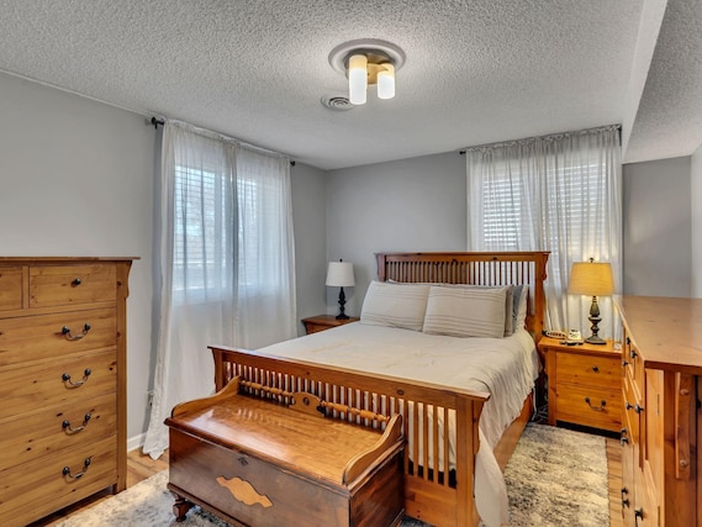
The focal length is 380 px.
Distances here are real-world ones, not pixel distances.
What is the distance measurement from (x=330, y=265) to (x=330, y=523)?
9.68 feet

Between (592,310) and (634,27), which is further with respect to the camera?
(592,310)

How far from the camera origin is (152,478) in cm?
238

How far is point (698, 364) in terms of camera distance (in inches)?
27.6

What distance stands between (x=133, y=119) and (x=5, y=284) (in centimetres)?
150

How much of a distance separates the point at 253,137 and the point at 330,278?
1616 millimetres

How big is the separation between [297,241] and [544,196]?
2.48 m

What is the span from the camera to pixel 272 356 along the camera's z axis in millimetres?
2159

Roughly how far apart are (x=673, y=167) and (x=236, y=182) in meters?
3.48

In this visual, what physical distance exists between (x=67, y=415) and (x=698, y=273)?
154 inches

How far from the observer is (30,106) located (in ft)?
7.59

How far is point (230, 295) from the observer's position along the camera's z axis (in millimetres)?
3400

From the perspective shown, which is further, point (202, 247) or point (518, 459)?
point (202, 247)

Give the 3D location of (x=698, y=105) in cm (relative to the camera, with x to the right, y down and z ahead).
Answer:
(165, -75, 177)

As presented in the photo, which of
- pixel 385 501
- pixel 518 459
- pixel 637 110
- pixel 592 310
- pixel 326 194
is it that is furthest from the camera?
pixel 326 194

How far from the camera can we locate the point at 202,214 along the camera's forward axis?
10.3 ft

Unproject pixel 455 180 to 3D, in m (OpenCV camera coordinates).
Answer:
(1.03, -0.81, 3.74)

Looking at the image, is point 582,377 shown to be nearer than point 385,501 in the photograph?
No

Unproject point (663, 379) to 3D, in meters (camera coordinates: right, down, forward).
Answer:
(0.65, 0.24, 0.77)

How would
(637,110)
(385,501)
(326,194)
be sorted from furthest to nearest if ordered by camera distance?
(326,194)
(637,110)
(385,501)

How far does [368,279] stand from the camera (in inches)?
171

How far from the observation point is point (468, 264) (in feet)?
11.5

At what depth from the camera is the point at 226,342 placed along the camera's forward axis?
3.38 metres
